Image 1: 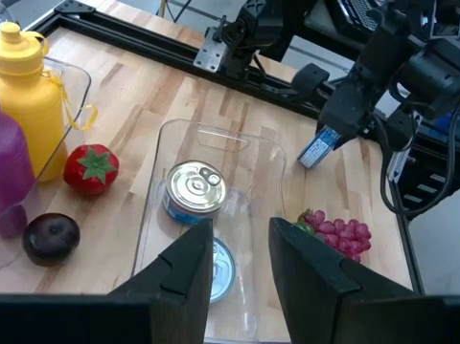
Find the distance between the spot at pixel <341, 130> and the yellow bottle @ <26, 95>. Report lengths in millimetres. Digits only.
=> 373
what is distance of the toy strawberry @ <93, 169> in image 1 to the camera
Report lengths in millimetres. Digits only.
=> 371
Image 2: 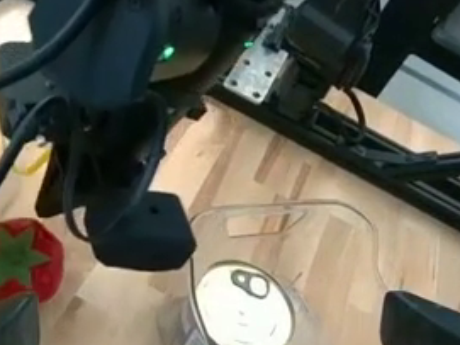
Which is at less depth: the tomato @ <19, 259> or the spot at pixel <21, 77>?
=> spot at pixel <21, 77>
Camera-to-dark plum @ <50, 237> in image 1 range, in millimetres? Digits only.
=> 311
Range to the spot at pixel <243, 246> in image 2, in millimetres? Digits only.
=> 527
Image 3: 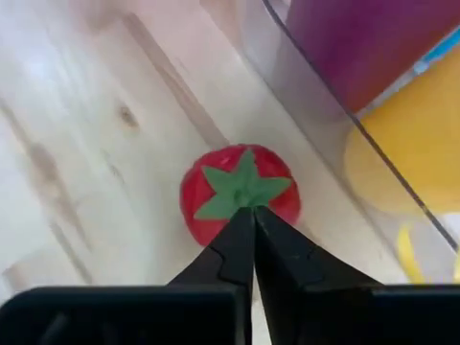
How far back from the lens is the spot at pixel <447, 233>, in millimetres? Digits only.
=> 204
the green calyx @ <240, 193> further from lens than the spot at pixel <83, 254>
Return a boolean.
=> false
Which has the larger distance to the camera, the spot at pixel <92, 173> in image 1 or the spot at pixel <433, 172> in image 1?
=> spot at pixel <433, 172> in image 1
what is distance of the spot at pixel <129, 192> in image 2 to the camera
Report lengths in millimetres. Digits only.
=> 302
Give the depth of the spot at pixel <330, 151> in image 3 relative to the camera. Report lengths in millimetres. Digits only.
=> 213
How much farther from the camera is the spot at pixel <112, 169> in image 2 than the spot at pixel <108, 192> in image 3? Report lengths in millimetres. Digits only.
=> 105
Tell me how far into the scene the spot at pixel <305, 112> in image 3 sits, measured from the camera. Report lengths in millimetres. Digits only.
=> 217
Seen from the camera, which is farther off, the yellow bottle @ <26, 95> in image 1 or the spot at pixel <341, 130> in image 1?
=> spot at pixel <341, 130> in image 1
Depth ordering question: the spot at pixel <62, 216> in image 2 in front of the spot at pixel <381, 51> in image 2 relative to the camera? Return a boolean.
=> true
